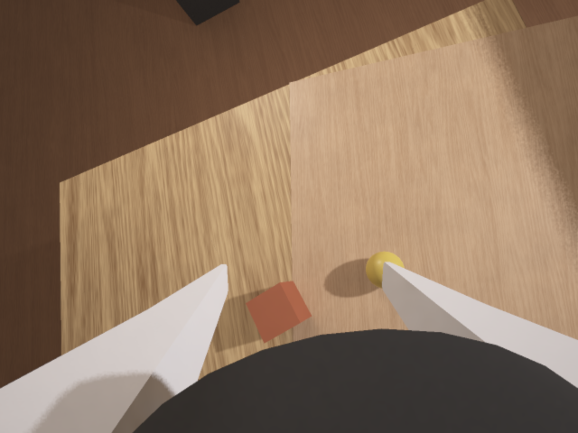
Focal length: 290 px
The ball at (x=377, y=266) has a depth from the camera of 32.0 centimetres.
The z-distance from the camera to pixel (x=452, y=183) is 34.6 centimetres.
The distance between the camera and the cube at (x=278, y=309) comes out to 33.8 centimetres.
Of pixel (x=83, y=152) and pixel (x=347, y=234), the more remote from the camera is pixel (x=83, y=152).
